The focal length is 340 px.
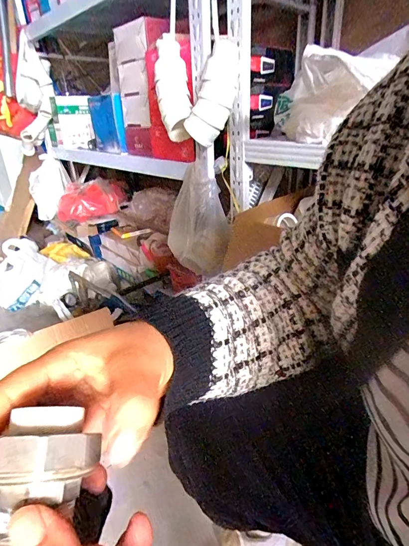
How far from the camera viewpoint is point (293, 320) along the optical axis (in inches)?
12.14

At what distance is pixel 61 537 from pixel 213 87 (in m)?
0.80

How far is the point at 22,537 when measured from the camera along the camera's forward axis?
0.401ft

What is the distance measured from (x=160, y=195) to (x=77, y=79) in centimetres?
67.6

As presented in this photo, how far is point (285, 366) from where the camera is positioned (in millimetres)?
308

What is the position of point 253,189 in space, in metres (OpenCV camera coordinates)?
(0.140, -0.239, 0.966)

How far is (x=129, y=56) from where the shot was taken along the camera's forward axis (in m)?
1.05

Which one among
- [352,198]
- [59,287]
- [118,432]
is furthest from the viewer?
[59,287]

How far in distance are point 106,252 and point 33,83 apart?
77.6cm

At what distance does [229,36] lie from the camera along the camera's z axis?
75.0 centimetres

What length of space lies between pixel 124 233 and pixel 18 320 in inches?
21.71

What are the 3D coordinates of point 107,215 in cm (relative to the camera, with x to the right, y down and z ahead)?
(-44.1, -26.2, 152.7)

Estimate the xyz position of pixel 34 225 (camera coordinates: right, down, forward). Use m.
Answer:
(-0.968, -0.272, 1.917)

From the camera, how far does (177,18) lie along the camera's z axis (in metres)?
0.81

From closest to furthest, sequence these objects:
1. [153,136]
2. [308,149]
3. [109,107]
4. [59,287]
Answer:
[308,149]
[153,136]
[109,107]
[59,287]

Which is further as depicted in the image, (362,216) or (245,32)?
(245,32)

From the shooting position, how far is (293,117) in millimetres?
700

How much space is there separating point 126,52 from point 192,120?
1.660 feet

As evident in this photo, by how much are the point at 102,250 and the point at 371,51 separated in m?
1.21

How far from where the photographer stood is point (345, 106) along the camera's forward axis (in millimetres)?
617

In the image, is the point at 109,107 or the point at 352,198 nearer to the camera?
the point at 352,198

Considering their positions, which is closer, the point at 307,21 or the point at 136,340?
the point at 136,340

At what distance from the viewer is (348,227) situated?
232mm
